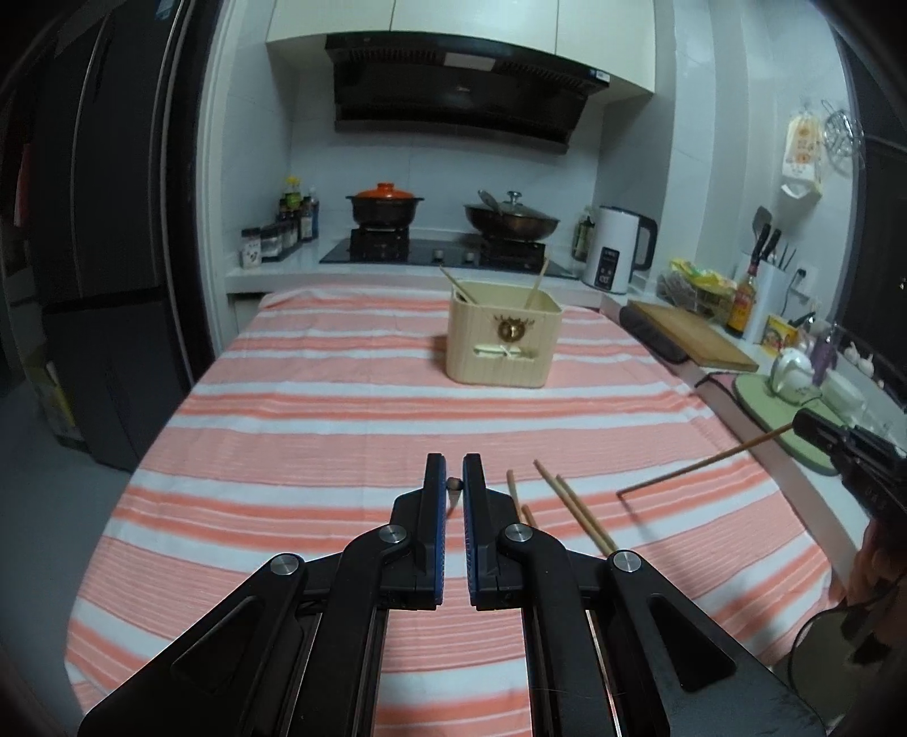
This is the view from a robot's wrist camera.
Horizontal move in the image needed to bring the striped cloth at (294, 446) to the wooden chopstick at (581, 518): right.
Looking at the image, the stove at (367, 246) is positioned relative to the striped cloth at (294, 446) in this vertical direction: up.
the on-screen vertical direction for getting the stove at (367, 246) to the wooden chopstick at (581, 518) is down
To reach the wooden chopstick at (581, 518), the stove at (367, 246) would have to move horizontally in the image, toward the right.
Considering only the image's vertical axis, the way the cream utensil holder at (499, 344) lies from the wooden chopstick at (581, 518) is up.
the stove at (367, 246) is the destination; in depth from the camera, the striped cloth at (294, 446) goes farther
Since the cream utensil holder at (499, 344) won't move, the striped cloth at (294, 446) must go to the right in the image to meet it.
